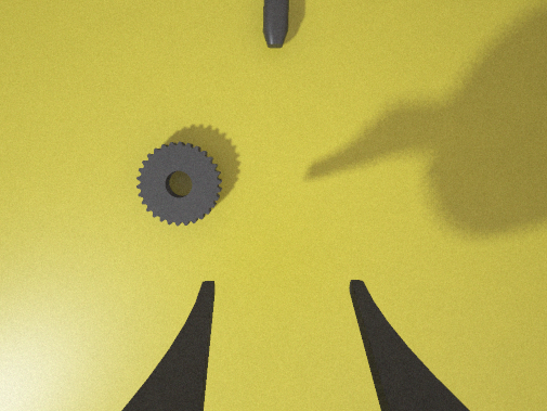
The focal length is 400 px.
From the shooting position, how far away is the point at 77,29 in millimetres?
170

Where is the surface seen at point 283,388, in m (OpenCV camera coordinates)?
(0.005, 0.090, 0.196)

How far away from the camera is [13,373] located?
0.611 feet

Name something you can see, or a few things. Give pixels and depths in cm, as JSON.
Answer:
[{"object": "plug", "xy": [276, 5], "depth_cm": 16.4}, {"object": "gear", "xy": [163, 191], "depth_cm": 17.1}]

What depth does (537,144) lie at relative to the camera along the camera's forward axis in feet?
0.623

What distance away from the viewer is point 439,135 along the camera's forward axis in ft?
0.611

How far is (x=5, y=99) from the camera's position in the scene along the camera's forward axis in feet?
0.562

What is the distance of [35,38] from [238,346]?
0.549 feet

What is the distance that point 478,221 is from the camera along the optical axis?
192mm

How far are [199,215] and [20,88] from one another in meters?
0.098

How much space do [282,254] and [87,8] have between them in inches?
5.47

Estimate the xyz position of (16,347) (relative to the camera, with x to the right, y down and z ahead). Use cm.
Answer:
(-12.3, 6.8, 18.5)

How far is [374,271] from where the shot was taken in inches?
7.56

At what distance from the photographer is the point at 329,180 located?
18.5 centimetres

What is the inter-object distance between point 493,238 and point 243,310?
4.82 inches
